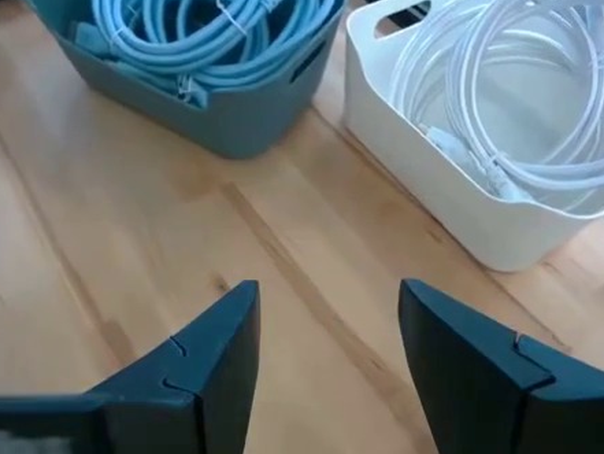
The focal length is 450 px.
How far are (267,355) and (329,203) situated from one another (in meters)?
0.115

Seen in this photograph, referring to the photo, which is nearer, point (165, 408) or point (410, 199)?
point (165, 408)

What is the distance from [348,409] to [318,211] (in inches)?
5.12

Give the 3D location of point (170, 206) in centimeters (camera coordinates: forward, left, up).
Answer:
(30.6, 9.0, 1.4)

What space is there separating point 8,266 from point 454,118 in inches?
11.83

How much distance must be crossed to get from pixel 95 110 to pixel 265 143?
14.1 centimetres

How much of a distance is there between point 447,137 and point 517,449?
25.7cm

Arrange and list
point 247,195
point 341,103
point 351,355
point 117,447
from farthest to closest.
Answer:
point 341,103
point 247,195
point 351,355
point 117,447

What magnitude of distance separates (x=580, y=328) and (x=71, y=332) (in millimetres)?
307

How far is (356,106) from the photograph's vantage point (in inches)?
12.72

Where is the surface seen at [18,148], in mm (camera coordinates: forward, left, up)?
(323, 207, 57)

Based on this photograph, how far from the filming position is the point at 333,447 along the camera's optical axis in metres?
0.233

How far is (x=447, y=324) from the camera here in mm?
87

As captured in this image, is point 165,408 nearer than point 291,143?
Yes

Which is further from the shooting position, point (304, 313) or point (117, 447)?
point (304, 313)

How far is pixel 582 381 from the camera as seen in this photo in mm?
63

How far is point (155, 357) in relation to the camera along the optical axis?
6.8 cm

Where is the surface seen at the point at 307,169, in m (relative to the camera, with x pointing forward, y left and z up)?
(0.331, -0.004, 0.042)

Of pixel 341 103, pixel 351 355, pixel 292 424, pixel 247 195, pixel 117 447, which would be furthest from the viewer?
pixel 341 103

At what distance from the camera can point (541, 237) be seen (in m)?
0.247

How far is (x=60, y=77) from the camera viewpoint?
0.365m

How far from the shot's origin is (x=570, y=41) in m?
0.295

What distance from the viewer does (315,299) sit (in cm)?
27.7
